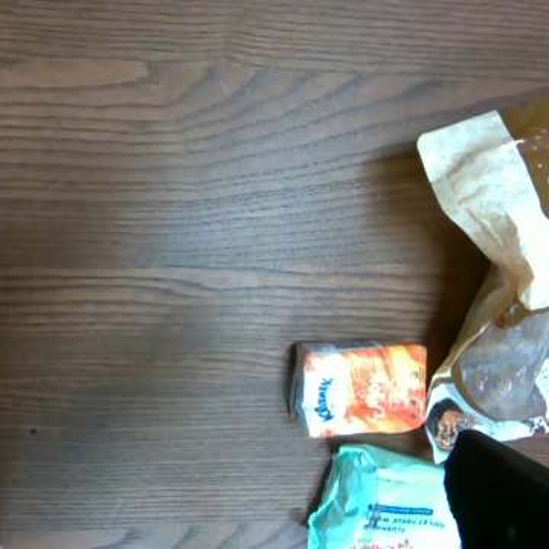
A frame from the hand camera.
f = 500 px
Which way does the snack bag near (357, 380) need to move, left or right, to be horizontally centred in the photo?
Left

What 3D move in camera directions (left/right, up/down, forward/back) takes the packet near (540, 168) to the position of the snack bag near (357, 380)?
Left by 3.2 inches / down by 4.5 inches / forward by 1.7 inches

